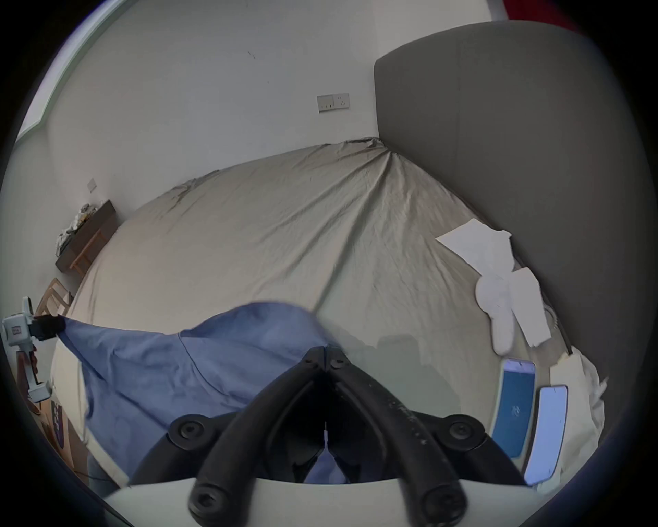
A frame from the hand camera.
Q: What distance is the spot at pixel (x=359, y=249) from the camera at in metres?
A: Estimated at 0.364 m.
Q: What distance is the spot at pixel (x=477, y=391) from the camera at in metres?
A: Estimated at 0.164 m.
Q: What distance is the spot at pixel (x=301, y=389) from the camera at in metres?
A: Estimated at 0.067 m.
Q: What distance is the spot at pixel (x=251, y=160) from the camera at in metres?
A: Estimated at 1.028 m.
